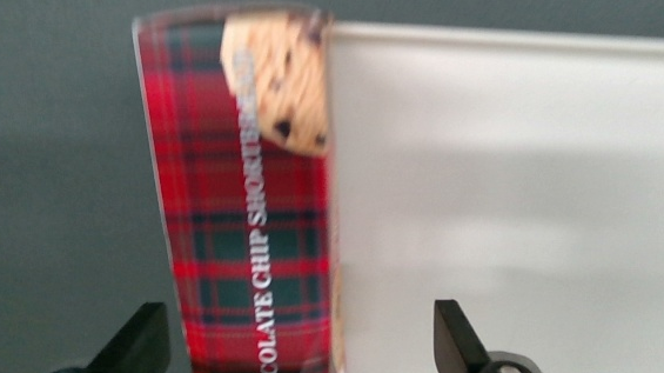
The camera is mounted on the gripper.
How far do the arm's fingertips sit from the red cookie box seen at (247, 221), in m? Answer: Around 0.047 m
